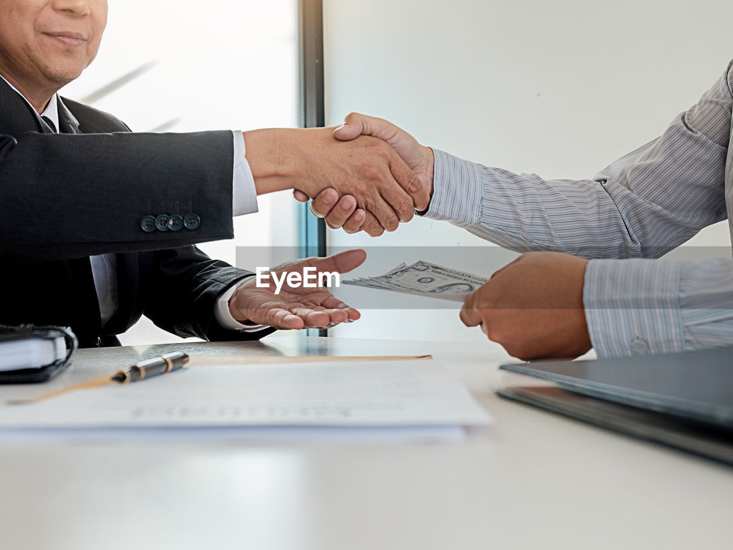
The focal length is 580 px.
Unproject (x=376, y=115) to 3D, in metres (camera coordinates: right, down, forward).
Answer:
(0.05, -0.72, 2.64)

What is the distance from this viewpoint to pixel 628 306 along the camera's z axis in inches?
24.3

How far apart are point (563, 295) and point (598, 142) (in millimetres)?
1296

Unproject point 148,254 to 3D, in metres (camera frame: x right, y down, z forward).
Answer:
(-0.53, -0.05, 1.41)

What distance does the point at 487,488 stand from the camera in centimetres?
31

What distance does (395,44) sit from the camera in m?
2.53

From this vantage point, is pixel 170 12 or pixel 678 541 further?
pixel 170 12

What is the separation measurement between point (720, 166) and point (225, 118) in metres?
1.98

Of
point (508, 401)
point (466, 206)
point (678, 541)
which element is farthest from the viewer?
point (466, 206)

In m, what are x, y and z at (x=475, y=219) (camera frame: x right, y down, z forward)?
(0.22, -0.11, 1.19)

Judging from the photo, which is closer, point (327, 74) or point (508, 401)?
point (508, 401)

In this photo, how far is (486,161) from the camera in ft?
6.98

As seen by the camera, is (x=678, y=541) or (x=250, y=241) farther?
(x=250, y=241)

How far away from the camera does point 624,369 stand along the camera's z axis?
474 mm

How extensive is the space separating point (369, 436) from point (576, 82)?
172cm

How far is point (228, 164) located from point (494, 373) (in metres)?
0.45

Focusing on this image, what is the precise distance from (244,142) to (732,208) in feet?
2.87

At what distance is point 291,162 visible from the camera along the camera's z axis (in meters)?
1.00

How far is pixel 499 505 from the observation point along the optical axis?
284 mm

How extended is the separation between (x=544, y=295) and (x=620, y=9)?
1.39 metres

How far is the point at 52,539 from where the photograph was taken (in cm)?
25

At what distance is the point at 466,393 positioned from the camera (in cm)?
45

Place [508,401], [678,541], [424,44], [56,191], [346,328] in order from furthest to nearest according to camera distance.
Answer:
[346,328], [424,44], [56,191], [508,401], [678,541]
